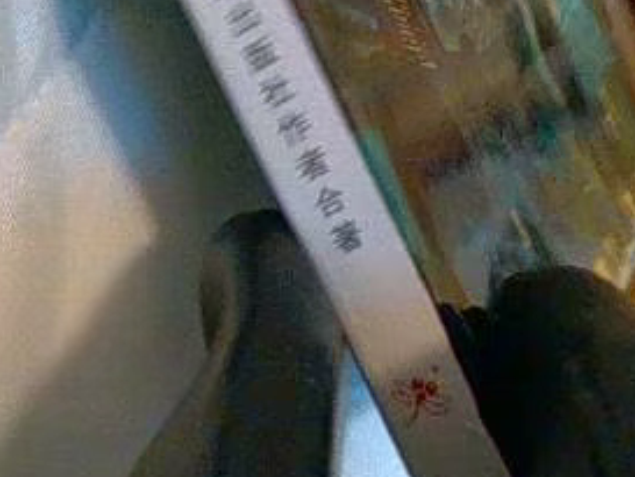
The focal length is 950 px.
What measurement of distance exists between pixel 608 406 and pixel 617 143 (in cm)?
14.7

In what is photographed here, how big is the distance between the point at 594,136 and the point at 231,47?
0.123 meters

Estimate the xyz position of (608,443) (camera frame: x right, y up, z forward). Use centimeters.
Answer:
(2.1, -1.5, 6.9)

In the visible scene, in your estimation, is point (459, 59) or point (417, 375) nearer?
point (417, 375)

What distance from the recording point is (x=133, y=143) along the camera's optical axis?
104mm

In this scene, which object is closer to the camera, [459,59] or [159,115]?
[159,115]

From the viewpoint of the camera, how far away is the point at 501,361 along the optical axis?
9.0cm

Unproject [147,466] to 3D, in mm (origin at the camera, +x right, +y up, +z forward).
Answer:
(-13, -18, 75)

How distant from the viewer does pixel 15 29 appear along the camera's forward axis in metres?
0.095

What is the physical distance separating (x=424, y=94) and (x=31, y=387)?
0.059 metres

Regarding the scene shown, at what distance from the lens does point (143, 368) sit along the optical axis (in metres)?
0.101

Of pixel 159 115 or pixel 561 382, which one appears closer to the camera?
pixel 561 382

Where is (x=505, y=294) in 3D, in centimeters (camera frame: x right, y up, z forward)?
(1.8, -0.5, 9.1)

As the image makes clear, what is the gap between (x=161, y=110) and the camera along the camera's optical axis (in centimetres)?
10.7

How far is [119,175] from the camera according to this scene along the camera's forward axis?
4.00 inches

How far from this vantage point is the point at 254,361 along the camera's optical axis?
0.080 m

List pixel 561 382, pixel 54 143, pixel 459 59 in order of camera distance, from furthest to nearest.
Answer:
pixel 459 59, pixel 54 143, pixel 561 382

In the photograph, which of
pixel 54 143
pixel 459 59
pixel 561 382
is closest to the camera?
pixel 561 382

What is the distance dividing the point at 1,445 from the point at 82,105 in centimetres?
3.5

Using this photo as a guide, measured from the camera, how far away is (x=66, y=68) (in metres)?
0.099

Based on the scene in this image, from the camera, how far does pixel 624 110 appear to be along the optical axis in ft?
0.720
